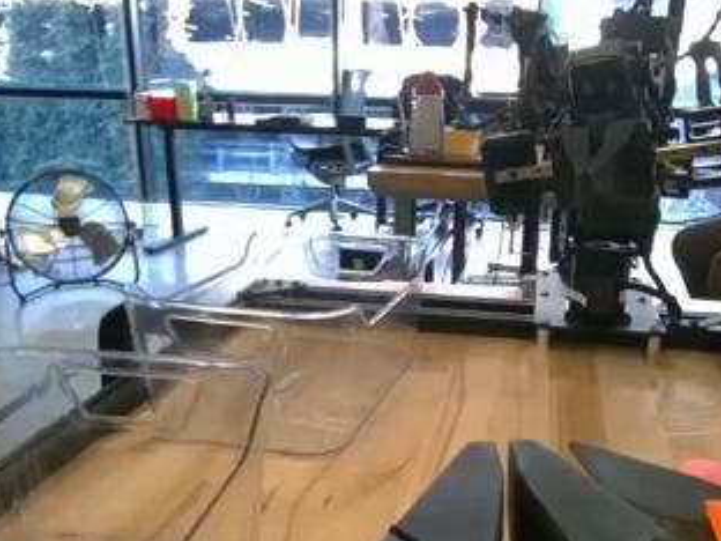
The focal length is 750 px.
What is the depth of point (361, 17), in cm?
414.3
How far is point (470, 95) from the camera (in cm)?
263.1
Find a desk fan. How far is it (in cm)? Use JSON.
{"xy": [70, 232], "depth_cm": 398.2}
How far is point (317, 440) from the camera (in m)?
0.540
